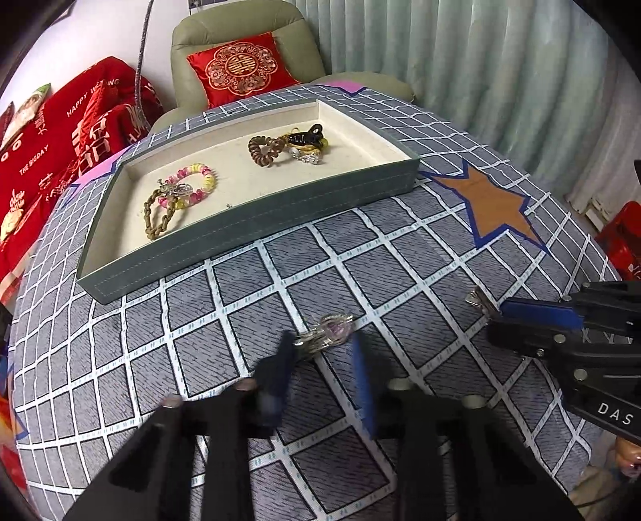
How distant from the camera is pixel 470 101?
1.826 ft

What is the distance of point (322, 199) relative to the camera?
0.558 ft

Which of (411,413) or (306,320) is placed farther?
(306,320)

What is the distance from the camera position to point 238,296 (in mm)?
146

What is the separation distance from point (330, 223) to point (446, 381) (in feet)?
0.438

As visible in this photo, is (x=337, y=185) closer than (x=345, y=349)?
No

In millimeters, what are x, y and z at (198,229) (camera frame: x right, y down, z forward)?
(-79, -28, 140)

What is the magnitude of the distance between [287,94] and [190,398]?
21.77 inches

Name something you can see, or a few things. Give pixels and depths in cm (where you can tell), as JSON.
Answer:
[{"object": "brown coil hair tie", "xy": [262, 150]}, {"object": "purple stone", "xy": [331, 331], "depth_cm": 13.2}, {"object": "brown bead strand", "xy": [154, 219]}, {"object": "pink-and-yellow bead bracelet", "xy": [196, 182]}, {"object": "grid-patterned cloth", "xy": [248, 305], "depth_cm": 14.3}]

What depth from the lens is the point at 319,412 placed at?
0.108m

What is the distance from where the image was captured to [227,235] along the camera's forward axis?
0.157 m

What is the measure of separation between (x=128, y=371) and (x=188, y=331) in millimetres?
55

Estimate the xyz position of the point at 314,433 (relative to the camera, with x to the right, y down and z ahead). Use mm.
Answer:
(-4, 77, 102)

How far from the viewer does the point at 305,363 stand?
0.124 meters

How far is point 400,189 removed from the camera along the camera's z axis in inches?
7.75

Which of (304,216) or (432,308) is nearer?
(432,308)

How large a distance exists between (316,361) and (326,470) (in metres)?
0.058

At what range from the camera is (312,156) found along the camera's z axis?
0.739 ft
